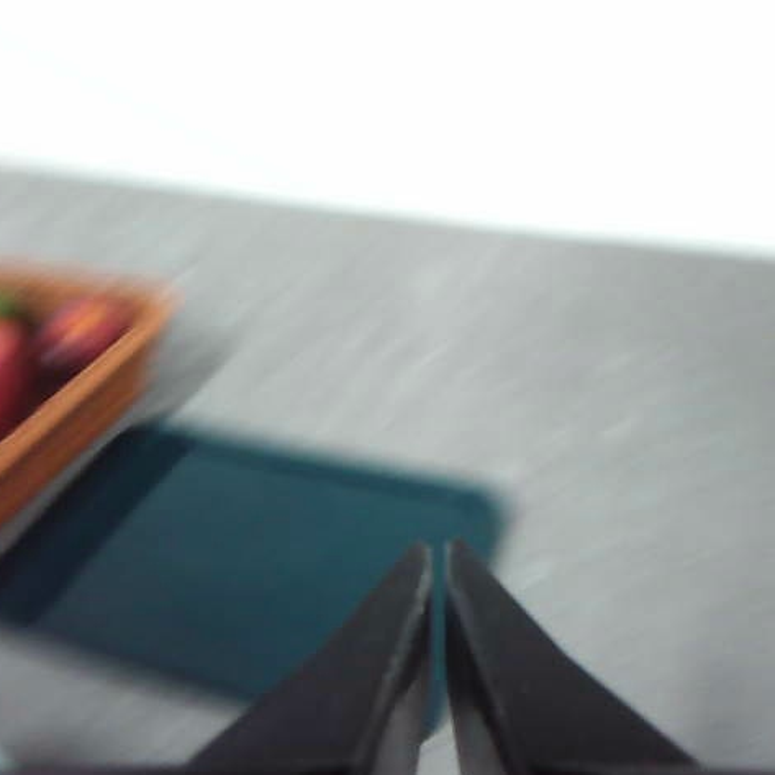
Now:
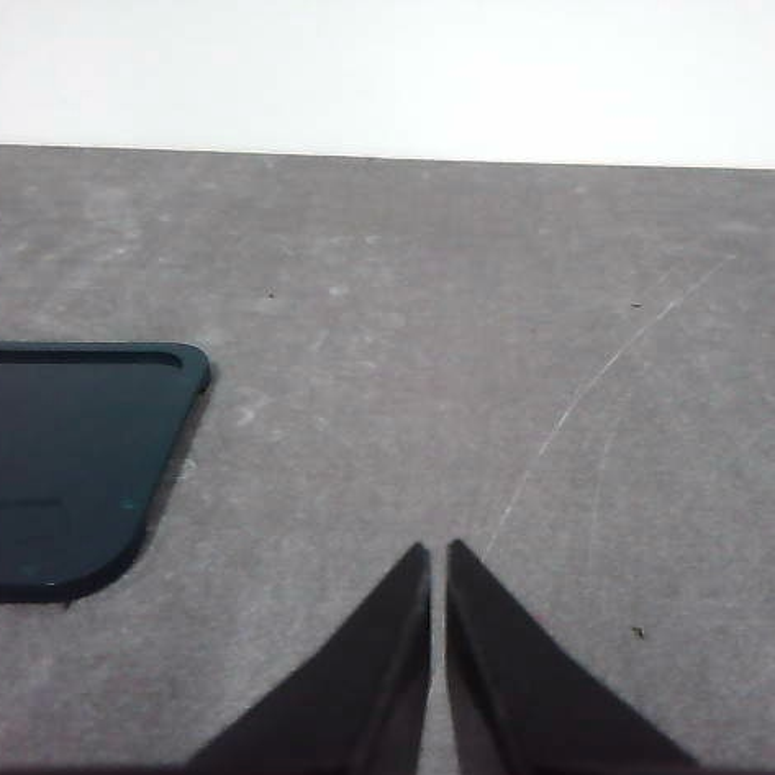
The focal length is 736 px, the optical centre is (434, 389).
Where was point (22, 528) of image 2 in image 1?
hidden
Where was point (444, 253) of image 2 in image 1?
[734, 389]
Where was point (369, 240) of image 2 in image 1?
[657, 362]
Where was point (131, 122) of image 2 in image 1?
[448, 199]
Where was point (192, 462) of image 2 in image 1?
hidden
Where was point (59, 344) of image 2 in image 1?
[387, 468]
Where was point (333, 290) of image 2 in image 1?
[617, 428]
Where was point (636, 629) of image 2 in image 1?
out of view
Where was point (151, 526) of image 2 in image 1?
hidden
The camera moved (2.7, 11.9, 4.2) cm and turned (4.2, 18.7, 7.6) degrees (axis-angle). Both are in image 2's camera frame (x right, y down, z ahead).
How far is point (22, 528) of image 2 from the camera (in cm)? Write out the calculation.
Same point in image 1: hidden, so can't triangulate
Depth: about 27.6 cm
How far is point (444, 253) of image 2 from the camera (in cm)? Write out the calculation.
Same point in image 1: (734, 389)
Lens distortion: small
Without the rotation = (734, 389) rotated by (-4.2, -18.7, -7.6) degrees = (480, 420)
Disparity in y = 420 - 253 = 167 px
Pixels from centre = 420 - 389 = 31 px
Depth = (focal length * move down - pixels from centre * move ahead) / disparity = (736 * 11.9 - 31 * 4.2) / 167 = (8758.4 - 130.2) / 167 = 8628.2 / 167 = 51.7 cm
